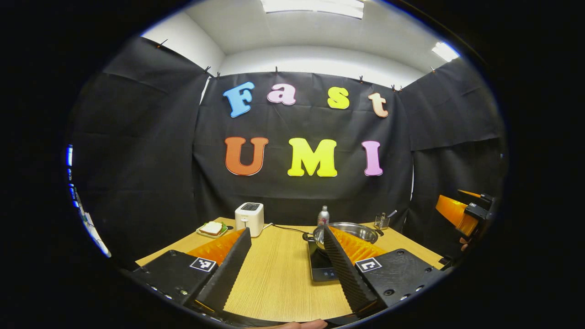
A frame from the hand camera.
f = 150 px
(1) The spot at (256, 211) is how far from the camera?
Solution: 66.3 centimeters.
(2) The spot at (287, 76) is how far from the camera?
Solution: 103.1 centimeters.
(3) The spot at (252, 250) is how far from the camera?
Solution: 50.3 centimeters.
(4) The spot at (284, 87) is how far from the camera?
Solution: 101.2 centimeters.
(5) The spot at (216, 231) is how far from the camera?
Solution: 56.0 centimeters.
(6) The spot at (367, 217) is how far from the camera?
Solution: 94.1 centimeters.
